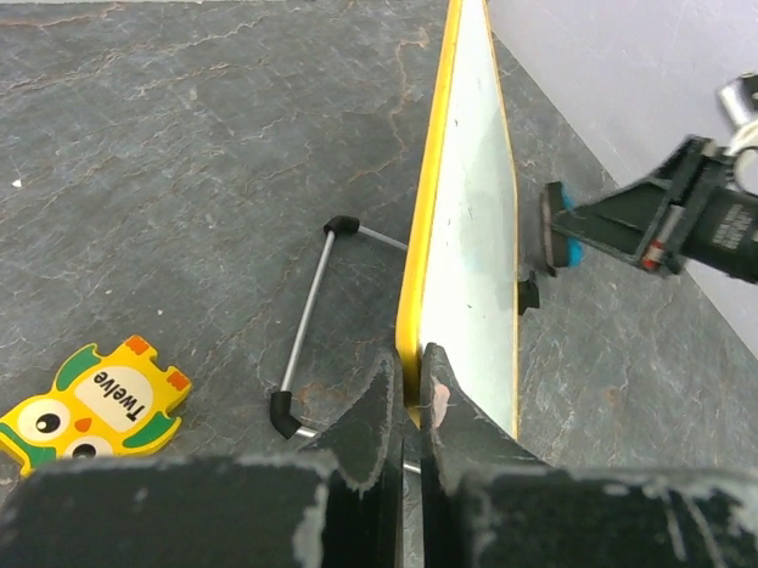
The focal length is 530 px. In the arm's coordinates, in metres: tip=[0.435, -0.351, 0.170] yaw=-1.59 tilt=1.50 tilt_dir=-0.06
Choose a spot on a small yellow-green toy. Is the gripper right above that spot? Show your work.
Small yellow-green toy: pixel (100, 416)
Spot straight below the gripper: (268, 487)
Error right in the image ≈ -0.080 m
Error up in the image ≈ 0.015 m
Image right, in the arm's axes = (cos(yaw), sin(yaw)) = (cos(-1.59), sin(-1.59)) = (-0.019, -1.000)
Image up, in the arm's axes = (-sin(yaw), cos(yaw)) = (1.000, -0.019)
Move = error right × image right + error up × image up = -0.080 × (-0.019, -1.000) + 0.015 × (1.000, -0.019) = (0.017, 0.080) m
New position = tip + move = (0.435, -0.351) + (0.017, 0.080) = (0.452, -0.271) m
Distance to move = √(0.017² + 0.080²) = 0.082 m
Lined up (within 0.02 m)? 0.082 ≥ 0.02, so no
